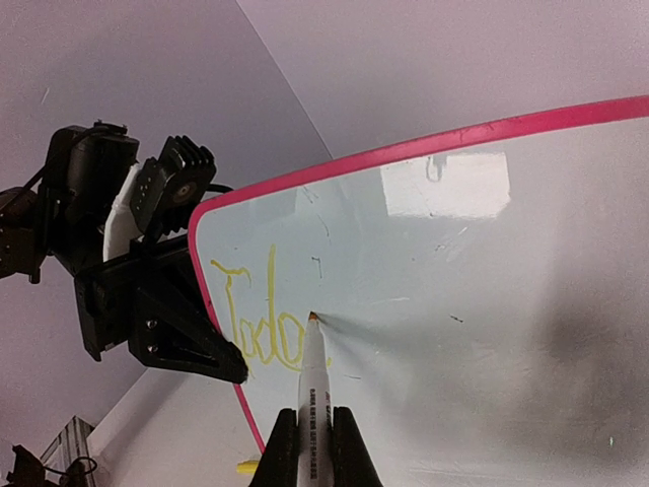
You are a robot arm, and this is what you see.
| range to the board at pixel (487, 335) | 101 millimetres |
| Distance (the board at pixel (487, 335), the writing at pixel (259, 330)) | 106 millimetres |
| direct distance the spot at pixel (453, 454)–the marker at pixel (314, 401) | 73 millimetres |
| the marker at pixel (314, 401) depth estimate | 97 millimetres |
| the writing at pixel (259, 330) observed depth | 166 millimetres |
